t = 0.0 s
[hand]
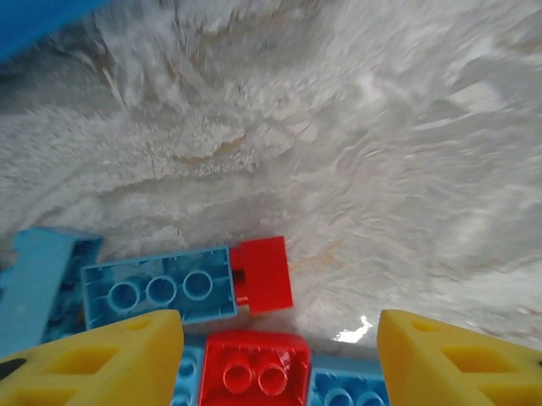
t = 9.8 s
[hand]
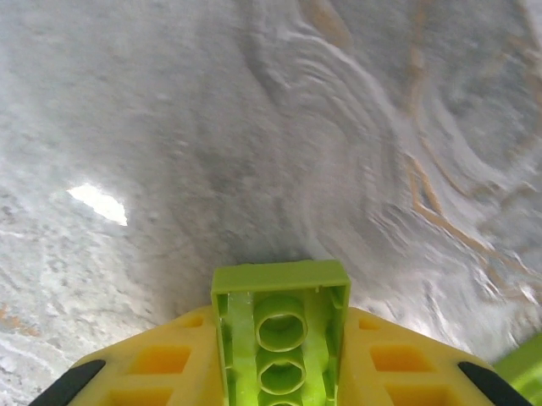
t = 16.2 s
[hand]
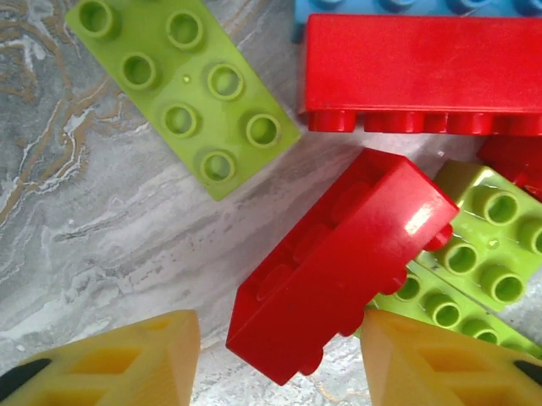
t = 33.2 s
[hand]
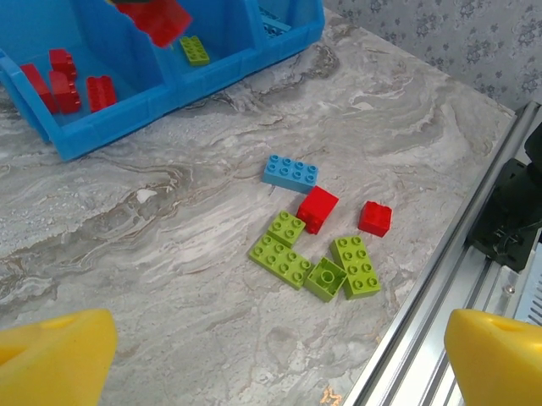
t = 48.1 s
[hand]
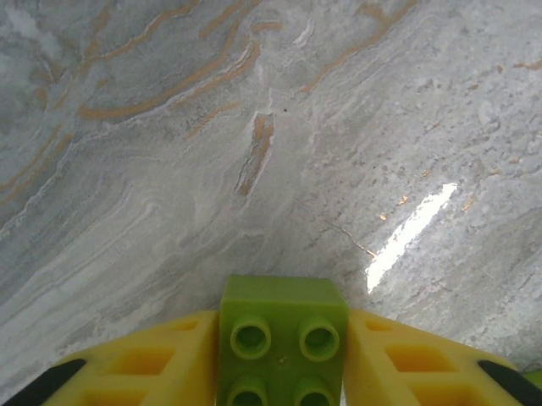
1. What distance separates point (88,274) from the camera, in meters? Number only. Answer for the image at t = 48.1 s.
0.096
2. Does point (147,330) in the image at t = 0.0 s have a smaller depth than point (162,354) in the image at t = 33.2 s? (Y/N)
Y.
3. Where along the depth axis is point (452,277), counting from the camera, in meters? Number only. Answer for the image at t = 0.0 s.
0.190
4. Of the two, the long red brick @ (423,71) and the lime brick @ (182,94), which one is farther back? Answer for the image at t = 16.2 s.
lime brick
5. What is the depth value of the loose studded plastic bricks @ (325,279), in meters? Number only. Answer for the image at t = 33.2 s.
0.342
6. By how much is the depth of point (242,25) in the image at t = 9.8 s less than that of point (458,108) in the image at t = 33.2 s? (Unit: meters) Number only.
0.510
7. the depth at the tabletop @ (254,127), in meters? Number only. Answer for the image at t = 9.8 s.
0.076
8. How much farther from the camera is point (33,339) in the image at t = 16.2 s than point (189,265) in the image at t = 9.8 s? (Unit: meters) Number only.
0.030
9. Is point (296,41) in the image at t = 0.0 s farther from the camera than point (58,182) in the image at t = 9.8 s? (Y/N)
Y.
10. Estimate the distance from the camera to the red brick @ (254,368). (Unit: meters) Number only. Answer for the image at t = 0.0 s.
0.151
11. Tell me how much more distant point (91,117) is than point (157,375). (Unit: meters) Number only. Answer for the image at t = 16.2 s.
0.037
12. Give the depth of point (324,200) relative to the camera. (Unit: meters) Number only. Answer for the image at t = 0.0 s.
0.182
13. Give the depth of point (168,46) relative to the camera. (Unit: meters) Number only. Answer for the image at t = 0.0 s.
0.176
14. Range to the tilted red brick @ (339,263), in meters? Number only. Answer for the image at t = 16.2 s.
0.077
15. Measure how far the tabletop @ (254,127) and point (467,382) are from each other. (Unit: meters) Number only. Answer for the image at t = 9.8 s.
0.064
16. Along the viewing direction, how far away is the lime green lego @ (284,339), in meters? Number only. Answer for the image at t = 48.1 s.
0.082
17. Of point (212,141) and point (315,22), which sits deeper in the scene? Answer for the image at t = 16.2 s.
point (212,141)
